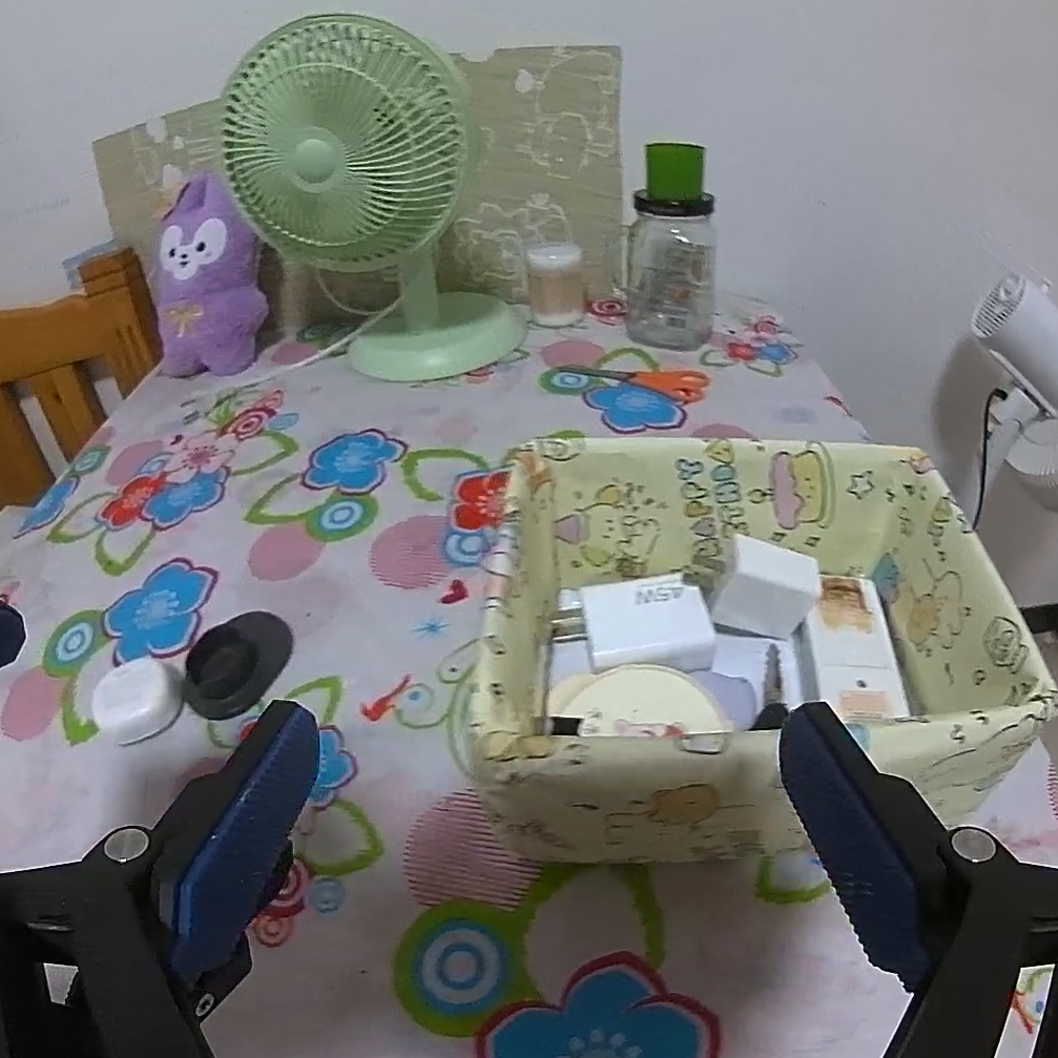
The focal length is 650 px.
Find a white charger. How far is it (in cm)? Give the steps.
Position in the image: (637, 619)
Opposite edges: (586, 636), (710, 619)
Apparent size = sqrt((710 - 586)**2 + (636 - 619)**2) = 125 px
Actual size ~ 5.6 cm
Distance from the camera = focal length * actual size / apparent size = 650 * 5.6 / 125 = 29.1 cm
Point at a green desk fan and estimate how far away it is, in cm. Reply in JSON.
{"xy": [345, 125], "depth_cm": 36.7}
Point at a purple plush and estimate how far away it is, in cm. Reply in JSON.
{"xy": [211, 306], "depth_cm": 56.0}
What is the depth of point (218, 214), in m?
0.540
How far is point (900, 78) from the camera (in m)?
0.493
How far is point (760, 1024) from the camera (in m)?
0.177
